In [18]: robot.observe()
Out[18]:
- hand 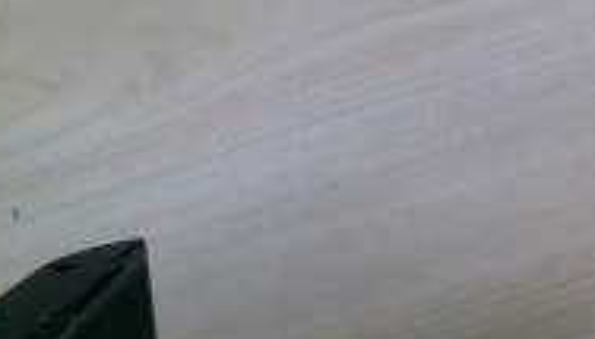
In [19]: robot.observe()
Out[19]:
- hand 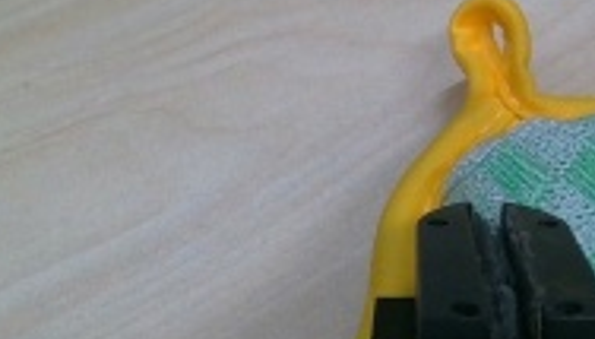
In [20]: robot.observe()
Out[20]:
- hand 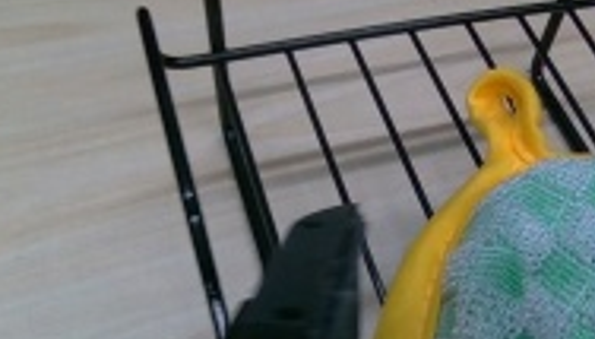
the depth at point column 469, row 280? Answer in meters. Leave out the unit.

0.114

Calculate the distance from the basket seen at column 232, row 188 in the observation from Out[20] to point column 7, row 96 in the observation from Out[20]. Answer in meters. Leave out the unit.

0.073

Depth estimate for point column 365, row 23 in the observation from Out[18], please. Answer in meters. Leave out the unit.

0.167

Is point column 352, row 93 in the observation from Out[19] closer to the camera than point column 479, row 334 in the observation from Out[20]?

Nope.

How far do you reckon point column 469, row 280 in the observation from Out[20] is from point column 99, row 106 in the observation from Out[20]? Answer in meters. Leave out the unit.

0.143

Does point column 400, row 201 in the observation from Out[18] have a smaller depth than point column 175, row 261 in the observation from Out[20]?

Yep.

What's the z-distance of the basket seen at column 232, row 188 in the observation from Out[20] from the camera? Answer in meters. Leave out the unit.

0.204

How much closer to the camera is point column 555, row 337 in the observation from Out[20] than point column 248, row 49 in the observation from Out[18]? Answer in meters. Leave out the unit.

0.077

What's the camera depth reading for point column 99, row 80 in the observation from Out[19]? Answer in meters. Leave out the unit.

0.176

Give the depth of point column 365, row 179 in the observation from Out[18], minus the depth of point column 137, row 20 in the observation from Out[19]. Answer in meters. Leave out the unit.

-0.025

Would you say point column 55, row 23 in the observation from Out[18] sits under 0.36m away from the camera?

Yep.

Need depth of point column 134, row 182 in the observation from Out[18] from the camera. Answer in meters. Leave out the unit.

0.164

